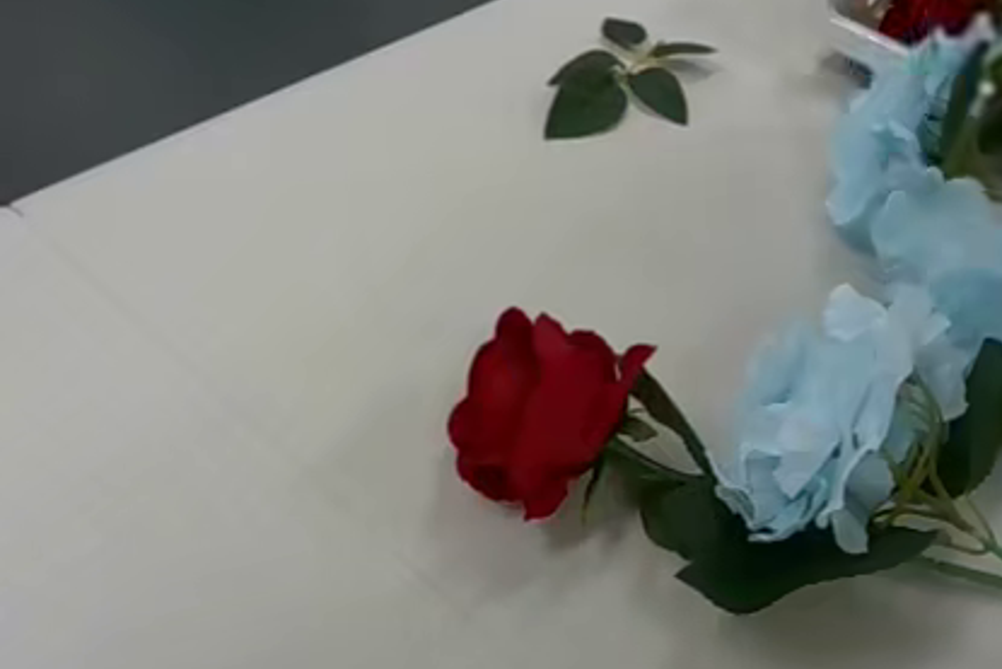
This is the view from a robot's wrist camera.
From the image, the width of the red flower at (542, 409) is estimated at 6.4cm.
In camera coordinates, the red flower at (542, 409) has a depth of 36.8cm.
